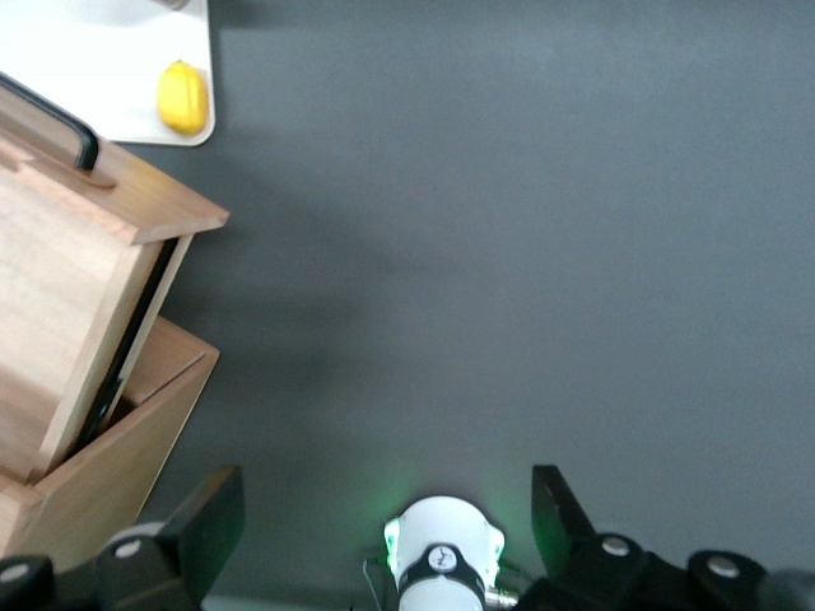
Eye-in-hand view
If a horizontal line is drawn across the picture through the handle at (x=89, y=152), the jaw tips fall below it.
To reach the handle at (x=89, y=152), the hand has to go left.
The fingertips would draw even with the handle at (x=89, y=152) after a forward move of 0.224 metres.
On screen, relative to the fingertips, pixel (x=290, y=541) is lower.
